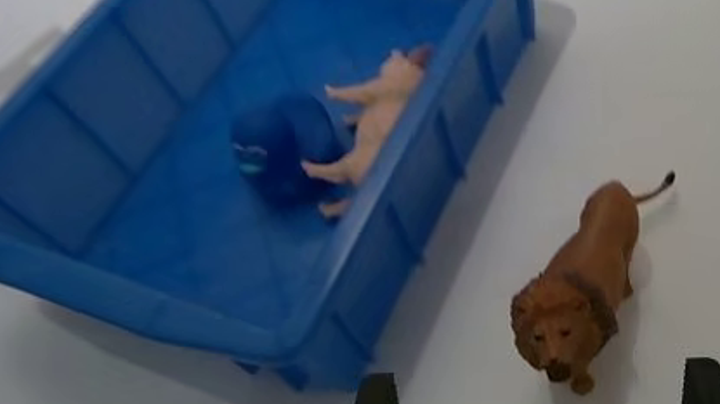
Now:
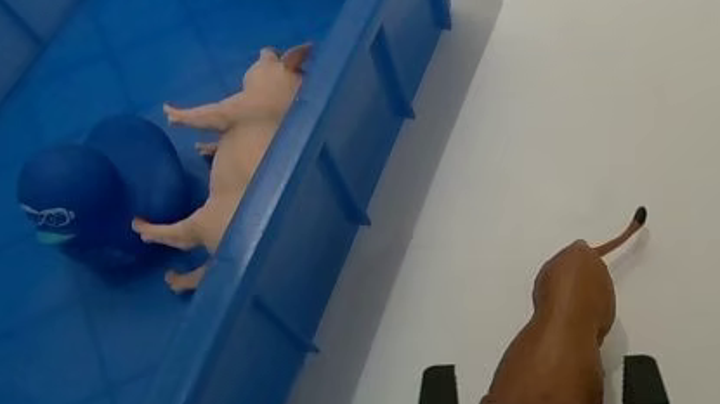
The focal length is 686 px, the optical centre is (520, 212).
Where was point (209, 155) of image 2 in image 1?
[352, 124]
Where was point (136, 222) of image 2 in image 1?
[304, 162]
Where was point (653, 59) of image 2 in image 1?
[691, 68]
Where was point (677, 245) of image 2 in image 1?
[697, 205]
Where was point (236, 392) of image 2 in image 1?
[371, 271]
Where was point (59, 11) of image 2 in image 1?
[248, 22]
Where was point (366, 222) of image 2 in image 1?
[464, 177]
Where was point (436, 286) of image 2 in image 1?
[511, 226]
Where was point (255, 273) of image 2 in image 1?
[393, 183]
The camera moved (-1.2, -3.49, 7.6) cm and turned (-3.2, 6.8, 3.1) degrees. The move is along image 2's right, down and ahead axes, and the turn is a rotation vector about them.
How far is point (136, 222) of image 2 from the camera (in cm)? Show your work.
In image 1: (304, 162)
Lens distortion: small
Corrected for the turn = (304, 162) rotated by (3.2, -6.8, -3.1) degrees = (206, 135)
Parallax in y = 135 - 222 = -87 px
Pixels from centre = 135 - 212 = -77 px
Depth = (focal length × move down - pixels from centre × move ahead) / parallax = (686 × (-3.49) - (-77) × 7.6) / (-87) = (-2394.14 - (-585.2)) / (-87) = -1808.94 / (-87) = 20.8 cm
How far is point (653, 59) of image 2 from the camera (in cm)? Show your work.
In image 1: (691, 68)
Lens distortion: small
Corrected for the turn = (691, 68) rotated by (3.2, -6.8, -3.1) degrees = (599, 24)
Parallax in x = 599 - 653 = -54 px
Pixels from centre = 599 - 520 = 79 px
Depth = (focal length × move right - pixels from centre × move ahead) / parallax = (686 × (-1.2) - 79 × 7.6) / (-54) = (-823.2 - 600.4) / (-54) = -1423.6 / (-54) = 26.4 cm
